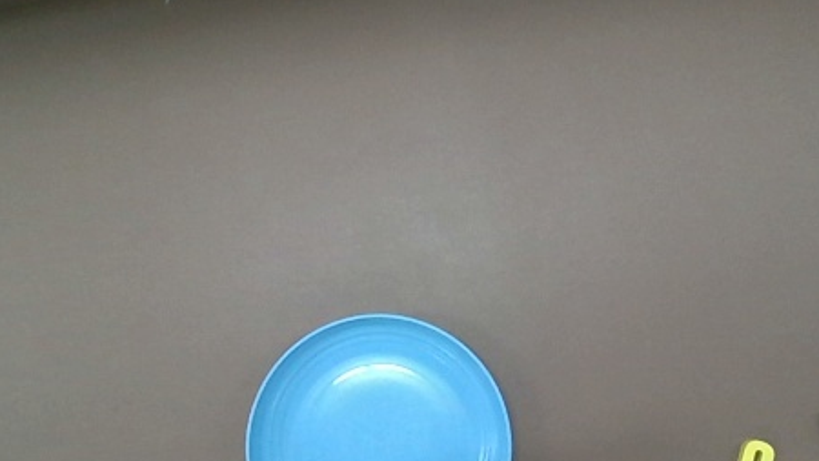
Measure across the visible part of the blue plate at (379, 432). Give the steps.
Real size ≈ 19.7 cm
Edges: (246, 449), (510, 449)
Size in the image = 510 − 246 = 264 px
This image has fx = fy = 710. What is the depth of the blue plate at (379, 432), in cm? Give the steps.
Distance = focal length × real size / size in the image = 710 × 19.7 / 264 = 53.0 cm
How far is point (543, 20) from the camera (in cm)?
57.1
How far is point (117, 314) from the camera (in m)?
0.555
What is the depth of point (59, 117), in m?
0.569
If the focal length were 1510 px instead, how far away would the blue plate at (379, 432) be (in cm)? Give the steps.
Distance = focal length × real size / size in the image = 1510 × 19.7 / 264 = 112.7 cm
